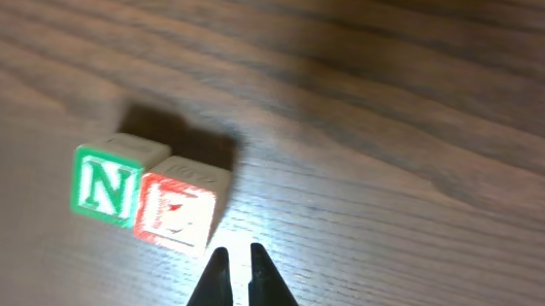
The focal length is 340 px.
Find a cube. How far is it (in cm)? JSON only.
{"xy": [114, 159], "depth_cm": 13.2}
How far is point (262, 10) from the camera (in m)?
0.14
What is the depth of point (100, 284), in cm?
18.5
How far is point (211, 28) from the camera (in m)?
0.14
